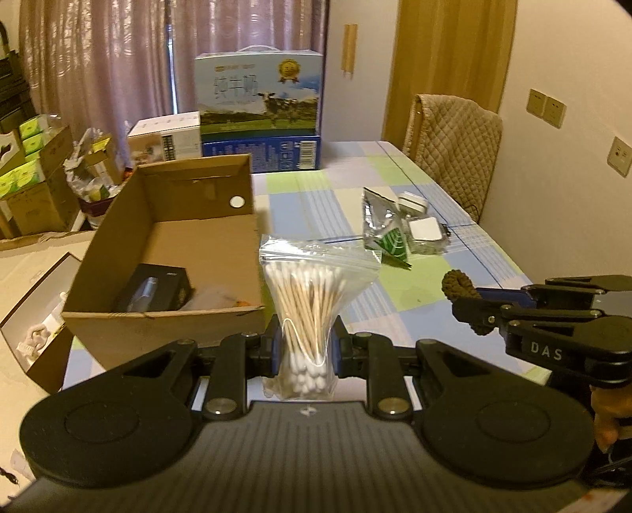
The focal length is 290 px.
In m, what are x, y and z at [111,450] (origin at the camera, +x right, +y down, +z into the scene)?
(-0.039, 0.039, 0.038)

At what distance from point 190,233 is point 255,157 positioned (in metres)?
0.261

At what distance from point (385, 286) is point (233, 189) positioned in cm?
31.4

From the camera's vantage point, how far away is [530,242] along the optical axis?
2.811 ft

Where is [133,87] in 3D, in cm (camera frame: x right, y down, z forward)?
(-97.6, -91.1, 125.3)

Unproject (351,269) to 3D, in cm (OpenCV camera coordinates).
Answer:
(2.3, 1.0, 15.5)

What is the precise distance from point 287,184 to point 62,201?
40.50 inches

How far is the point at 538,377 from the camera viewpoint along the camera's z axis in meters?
0.302

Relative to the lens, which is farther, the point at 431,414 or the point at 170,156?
the point at 170,156

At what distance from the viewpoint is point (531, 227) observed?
2.783 ft

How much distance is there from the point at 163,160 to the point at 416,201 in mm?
571

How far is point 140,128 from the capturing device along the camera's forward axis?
59.4 cm

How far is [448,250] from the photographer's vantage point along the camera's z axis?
20.46 inches

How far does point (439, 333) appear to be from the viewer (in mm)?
376

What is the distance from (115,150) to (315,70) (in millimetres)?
963

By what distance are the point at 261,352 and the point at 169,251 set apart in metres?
0.437

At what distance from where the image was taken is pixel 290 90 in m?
0.578

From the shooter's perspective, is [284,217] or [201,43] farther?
[201,43]

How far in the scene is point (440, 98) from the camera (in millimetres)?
799

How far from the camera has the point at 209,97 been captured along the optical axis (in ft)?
1.795

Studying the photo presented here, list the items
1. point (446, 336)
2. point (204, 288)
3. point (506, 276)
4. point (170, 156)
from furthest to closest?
point (170, 156) > point (506, 276) > point (204, 288) > point (446, 336)

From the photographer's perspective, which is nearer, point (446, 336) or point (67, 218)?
point (446, 336)

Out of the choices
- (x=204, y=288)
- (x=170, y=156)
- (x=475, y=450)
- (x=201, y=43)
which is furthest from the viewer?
(x=201, y=43)
